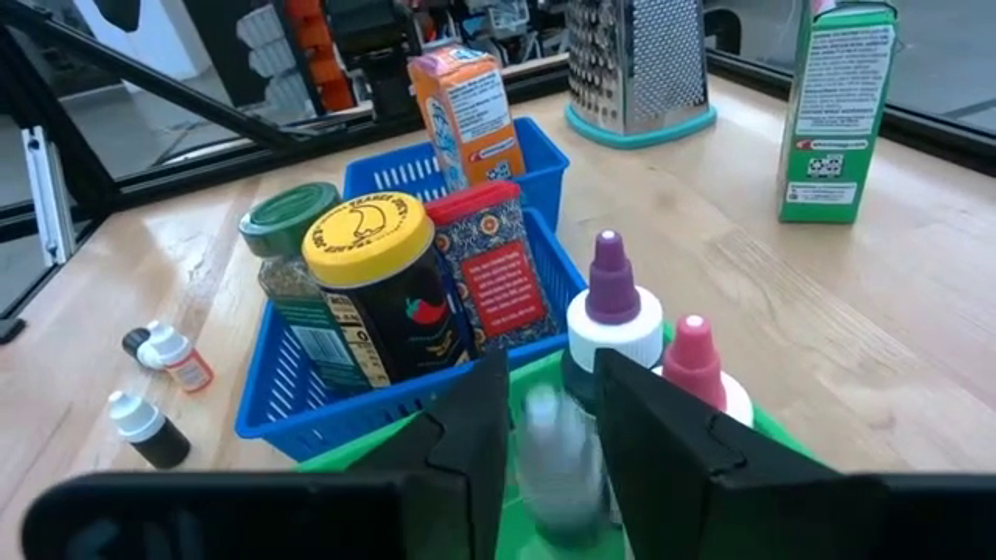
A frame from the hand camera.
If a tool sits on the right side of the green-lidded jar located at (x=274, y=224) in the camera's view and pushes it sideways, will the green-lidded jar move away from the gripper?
yes
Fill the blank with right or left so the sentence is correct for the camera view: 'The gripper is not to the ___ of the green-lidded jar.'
left
